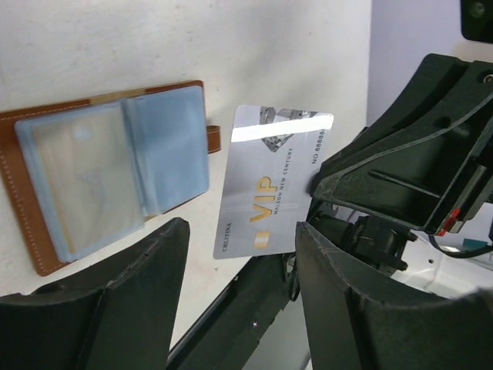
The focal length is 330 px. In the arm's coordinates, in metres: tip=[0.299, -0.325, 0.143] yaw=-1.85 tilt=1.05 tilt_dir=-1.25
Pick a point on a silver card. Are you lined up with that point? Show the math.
Silver card: at (270, 185)
Spot straight below the gripper: (91, 174)
Error right in the image ≈ 0.030 m
Error up in the image ≈ 0.010 m (measured parallel to the ground, though from here the point appears below the landing spot)
Image right, in the arm's axes = (cos(yaw), sin(yaw)) = (cos(-1.85), sin(-1.85)) = (-0.276, -0.961)
Image up, in the arm's axes = (-sin(yaw), cos(yaw)) = (0.961, -0.276)
Move = error right × image right + error up × image up = 0.030 × (-0.276, -0.961) + 0.010 × (0.961, -0.276) = (0.001, -0.032) m
New position = tip + move = (0.299, -0.325) + (0.001, -0.032) = (0.300, -0.357) m
Distance to move = √(0.001² + (-0.032)²) = 0.032 m
Lined up (within 0.02 m)? 0.032 ≥ 0.02, so no
